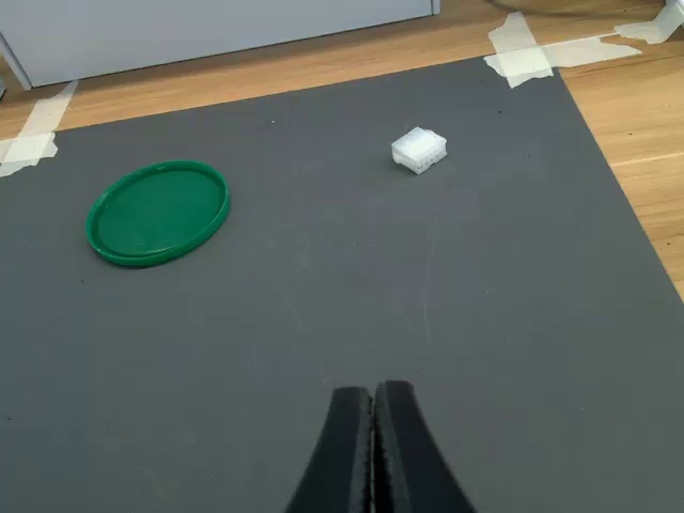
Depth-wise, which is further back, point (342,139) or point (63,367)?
point (342,139)

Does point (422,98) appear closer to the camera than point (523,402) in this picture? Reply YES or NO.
NO

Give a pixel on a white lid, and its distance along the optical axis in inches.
can't see any white lid

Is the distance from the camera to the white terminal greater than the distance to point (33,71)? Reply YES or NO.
NO

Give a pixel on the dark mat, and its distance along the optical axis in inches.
(321,310), 13.0 in

